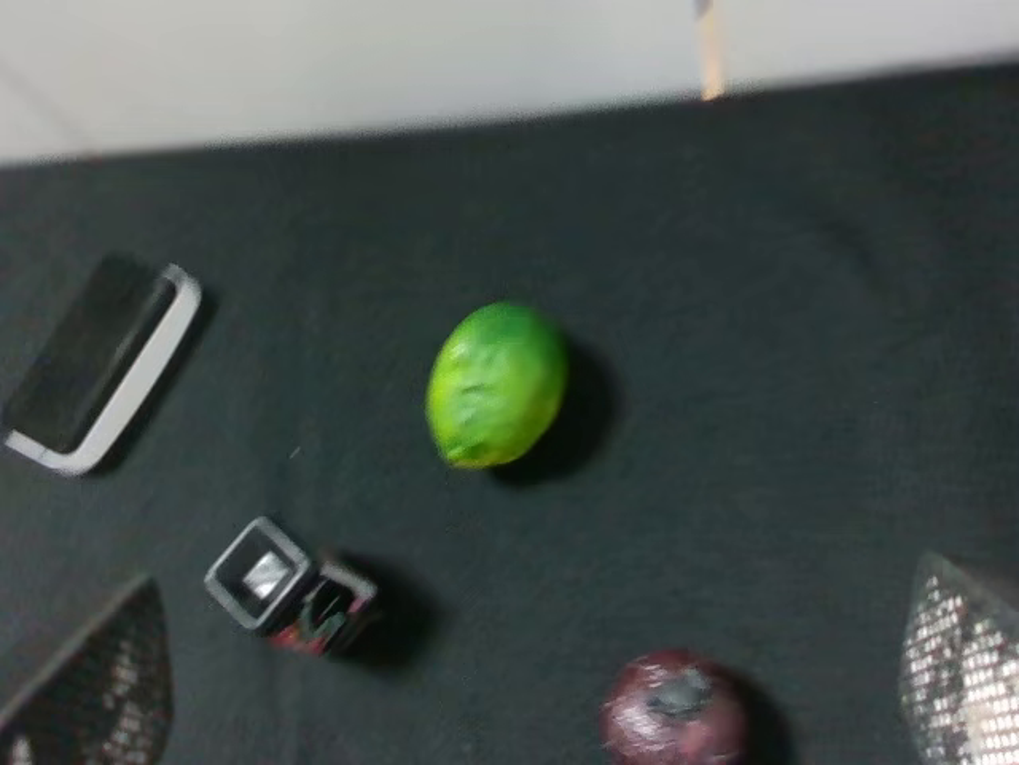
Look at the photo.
- On a slide of this picture viewed from its printed side, which way from the lime is the maroon ball, right or left?
Options: left | right
- right
- Counting the lime and the maroon ball, how many lie further right in the image than the maroon ball: one or none?
Options: none | one
- none
- If you slide a card upward over the picture from the bottom, which of the lime or the maroon ball disappears later?
Options: the lime | the maroon ball
- the lime
